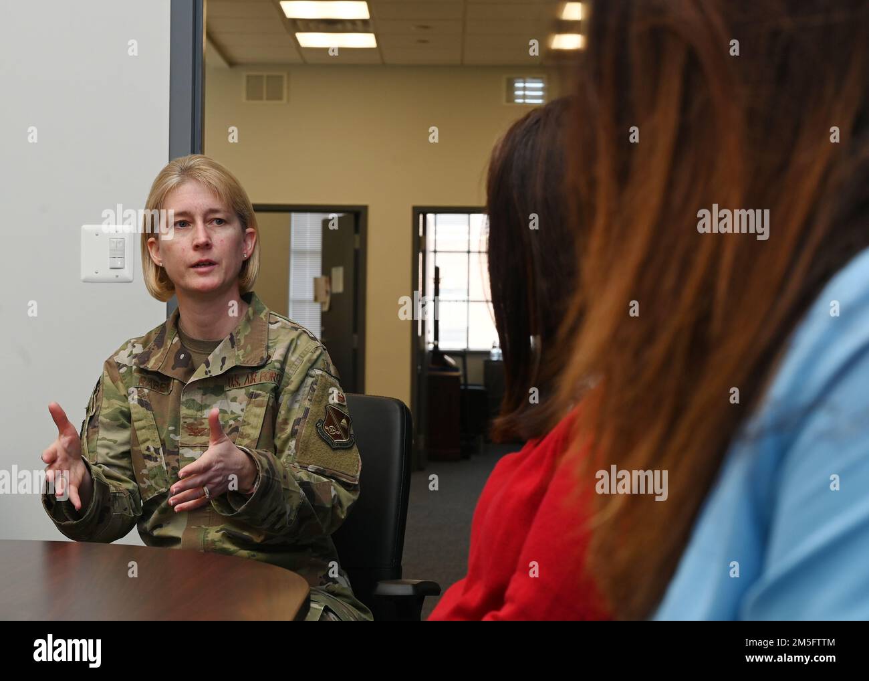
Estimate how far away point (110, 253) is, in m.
1.91
